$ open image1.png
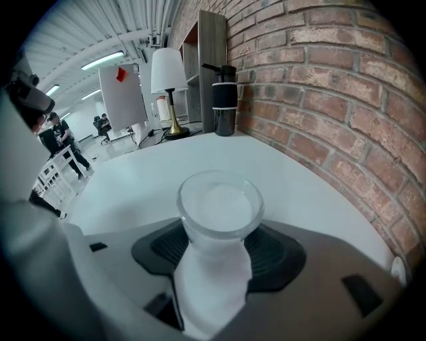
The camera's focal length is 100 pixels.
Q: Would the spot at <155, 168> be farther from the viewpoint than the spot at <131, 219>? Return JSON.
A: {"estimate": true}
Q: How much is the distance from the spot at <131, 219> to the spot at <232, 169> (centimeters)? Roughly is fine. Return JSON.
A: {"estimate_cm": 22}
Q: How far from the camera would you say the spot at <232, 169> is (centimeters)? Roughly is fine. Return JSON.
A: {"estimate_cm": 22}
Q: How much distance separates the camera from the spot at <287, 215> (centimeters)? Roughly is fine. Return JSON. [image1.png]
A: {"estimate_cm": 13}
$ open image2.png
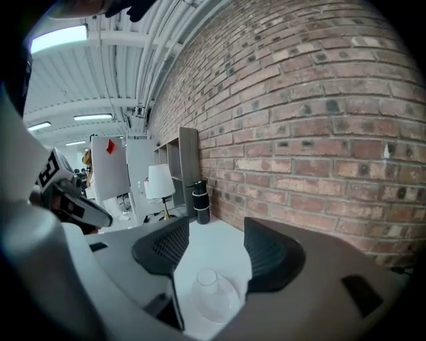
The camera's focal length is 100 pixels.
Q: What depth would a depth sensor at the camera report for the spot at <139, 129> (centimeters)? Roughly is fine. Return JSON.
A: {"estimate_cm": 324}
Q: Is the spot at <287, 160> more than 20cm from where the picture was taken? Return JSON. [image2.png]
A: {"estimate": true}
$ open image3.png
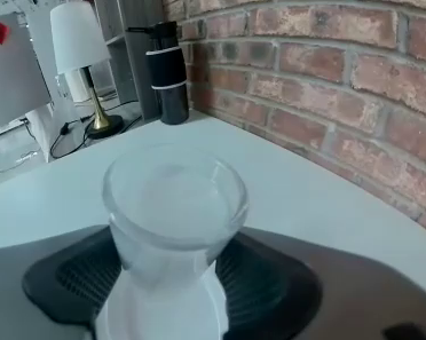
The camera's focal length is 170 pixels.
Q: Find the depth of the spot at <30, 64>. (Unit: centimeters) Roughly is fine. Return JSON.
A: {"estimate_cm": 71}
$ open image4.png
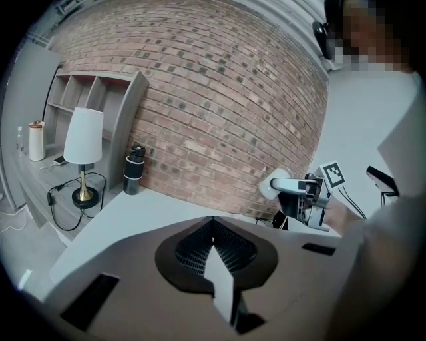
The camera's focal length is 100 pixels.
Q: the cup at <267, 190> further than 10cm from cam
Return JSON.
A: {"estimate": true}
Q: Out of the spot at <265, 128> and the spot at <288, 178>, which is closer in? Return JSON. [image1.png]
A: {"estimate": "spot at <288, 178>"}
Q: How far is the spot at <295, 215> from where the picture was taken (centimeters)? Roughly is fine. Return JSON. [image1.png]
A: {"estimate_cm": 13}
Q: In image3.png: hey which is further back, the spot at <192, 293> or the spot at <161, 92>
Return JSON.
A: {"estimate": "spot at <161, 92>"}
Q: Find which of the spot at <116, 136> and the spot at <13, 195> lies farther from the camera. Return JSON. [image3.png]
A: {"estimate": "spot at <116, 136>"}
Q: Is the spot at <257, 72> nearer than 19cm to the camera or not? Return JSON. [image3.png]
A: {"estimate": false}
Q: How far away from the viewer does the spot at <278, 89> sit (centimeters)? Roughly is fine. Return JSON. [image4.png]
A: {"estimate_cm": 50}
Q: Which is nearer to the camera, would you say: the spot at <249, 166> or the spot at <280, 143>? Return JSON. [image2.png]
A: {"estimate": "spot at <280, 143>"}
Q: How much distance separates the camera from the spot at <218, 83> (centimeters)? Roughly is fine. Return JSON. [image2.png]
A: {"estimate_cm": 45}
